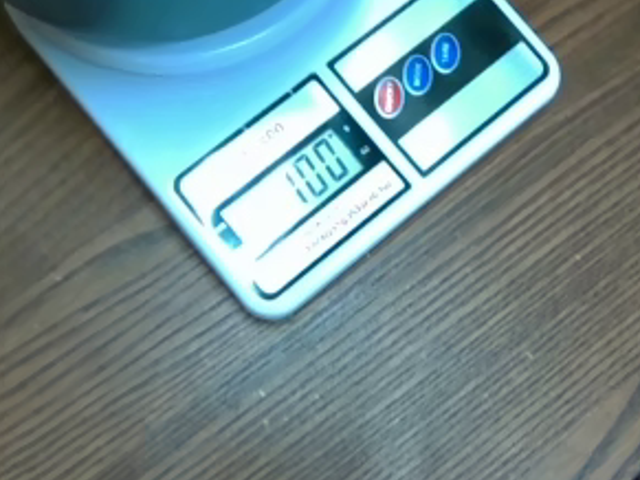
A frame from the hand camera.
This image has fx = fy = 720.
For the blue bowl at (x=170, y=7), the stationary target, which direction must the scale at (x=293, y=124) be moved horizontally in the image?

left

Determine if the blue bowl at (x=170, y=7) sits right or left of the display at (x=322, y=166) in the picture.

left

Taking the blue bowl at (x=170, y=7) as the starting point, is the display up or down in the frame?

down

To get to the scale at (x=293, y=124), what vertical direction in the photo does the blue bowl at (x=170, y=7) need to move in?

down

If the fingers spread to 0.85 cm, is the display too wide for them?

yes

